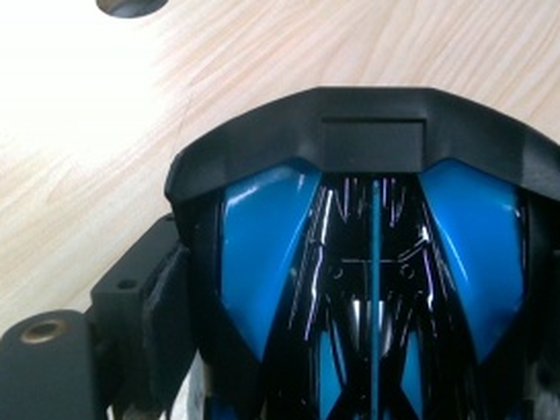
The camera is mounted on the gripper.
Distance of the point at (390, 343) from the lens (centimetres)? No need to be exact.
7 centimetres
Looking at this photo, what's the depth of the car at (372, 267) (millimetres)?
74 millimetres
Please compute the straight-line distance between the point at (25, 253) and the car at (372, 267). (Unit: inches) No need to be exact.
8 inches
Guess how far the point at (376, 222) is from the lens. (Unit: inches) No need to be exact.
3 inches
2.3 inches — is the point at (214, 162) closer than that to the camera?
No
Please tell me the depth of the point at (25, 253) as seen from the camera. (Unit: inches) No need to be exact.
8 inches
